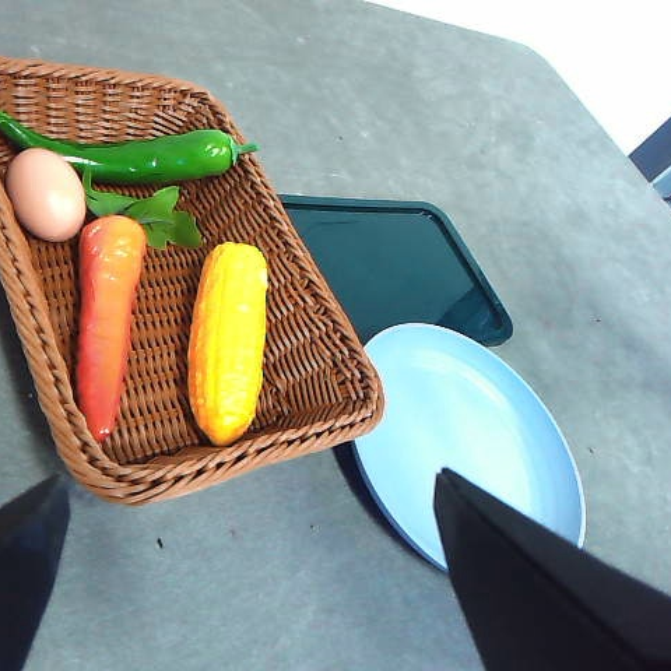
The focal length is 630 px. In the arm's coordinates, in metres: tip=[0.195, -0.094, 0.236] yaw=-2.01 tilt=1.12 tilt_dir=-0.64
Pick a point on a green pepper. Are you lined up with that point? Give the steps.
Green pepper: pixel (133, 155)
Spot straight below the gripper: below the image
Offset right in the image ≈ -0.026 m
Offset up in the image ≈ 0.318 m
Image right, in the arm's axes = (cos(yaw), sin(yaw)) = (cos(-2.01), sin(-2.01)) = (-0.425, -0.905)
Image up, in the arm's axes = (-sin(yaw), cos(yaw)) = (0.905, -0.425)
Move = offset right × image right + offset up × image up = -0.026 × (-0.425, -0.905) + 0.318 × (0.905, -0.425) = (0.299, -0.112) m
Target = tip + move = (0.195, -0.094) + (0.299, -0.112) = (0.494, -0.206) m
Length of the move = √(0.299² + (-0.112)²) = 0.319 m
Lined up (within 0.02 m)? 0.319 ≥ 0.02, so no
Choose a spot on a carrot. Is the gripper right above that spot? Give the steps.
Carrot: pixel (106, 315)
Spot straight below the gripper: below the image
Offset right in the image ≈ -0.021 m
Offset up in the image ≈ 0.183 m
Image right, in the arm's axes = (cos(yaw), sin(yaw)) = (cos(-2.01), sin(-2.01)) = (-0.425, -0.905)
Image up, in the arm's axes = (-sin(yaw), cos(yaw)) = (0.905, -0.425)
Move = offset right × image right + offset up × image up = -0.021 × (-0.425, -0.905) + 0.183 × (0.905, -0.425) = (0.175, -0.059) m
Target = tip + move = (0.195, -0.094) + (0.175, -0.059) = (0.370, -0.153) m
Length of the move = √(0.175² + (-0.059)²) = 0.185 m
Lined up (within 0.02 m)? 0.185 ≥ 0.02, so no
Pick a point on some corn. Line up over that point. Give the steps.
Corn: pixel (227, 340)
Spot straight below the gripper: below the image
Offset right in the image ≈ 0.047 m
Offset up in the image ≈ 0.179 m
Image right, in the arm's axes = (cos(yaw), sin(yaw)) = (cos(-2.01), sin(-2.01)) = (-0.425, -0.905)
Image up, in the arm's axes = (-sin(yaw), cos(yaw)) = (0.905, -0.425)
Move = offset right × image right + offset up × image up = 0.047 × (-0.425, -0.905) + 0.179 × (0.905, -0.425) = (0.142, -0.119) m
Target = tip + move = (0.195, -0.094) + (0.142, -0.119) = (0.337, -0.213) m
Length of the move = √(0.142² + (-0.119)²) = 0.185 m
Lined up to begin with (within 0.02 m)? 0.185 ≥ 0.02, so no
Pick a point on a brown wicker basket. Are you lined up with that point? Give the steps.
Brown wicker basket: pixel (344, 414)
Spot straight below the gripper: below the image
Offset right in the image ≈ 0.120 m
Offset up in the image ≈ 0.147 m
Image right, in the arm's axes = (cos(yaw), sin(yaw)) = (cos(-2.01), sin(-2.01)) = (-0.425, -0.905)
Image up, in the arm's axes = (-sin(yaw), cos(yaw)) = (0.905, -0.425)
Move = offset right × image right + offset up × image up = 0.120 × (-0.425, -0.905) + 0.147 × (0.905, -0.425) = (0.082, -0.171) m
Target = tip + move = (0.195, -0.094) + (0.082, -0.171) = (0.277, -0.265) m
Length of the move = √(0.082² + (-0.171)²) = 0.190 m
Lined up (within 0.02 m)? 0.190 ≥ 0.02, so no
